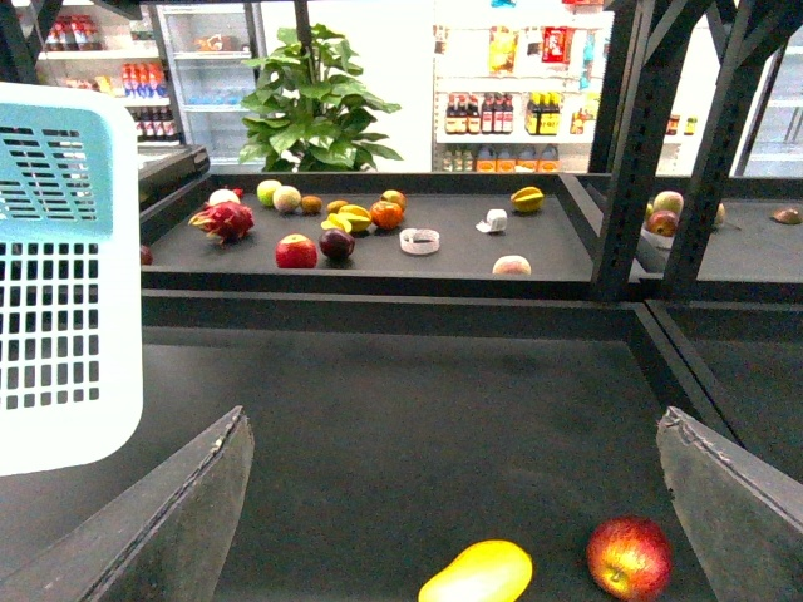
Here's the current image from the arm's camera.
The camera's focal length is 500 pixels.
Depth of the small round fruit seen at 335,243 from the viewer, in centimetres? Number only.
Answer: 116.5
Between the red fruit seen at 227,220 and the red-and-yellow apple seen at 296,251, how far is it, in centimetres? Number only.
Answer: 28.5
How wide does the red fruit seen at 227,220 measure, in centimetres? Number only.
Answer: 9.6
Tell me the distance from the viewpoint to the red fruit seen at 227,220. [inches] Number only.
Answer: 49.9
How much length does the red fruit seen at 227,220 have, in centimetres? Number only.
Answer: 13.5
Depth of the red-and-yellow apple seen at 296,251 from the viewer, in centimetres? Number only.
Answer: 110.2
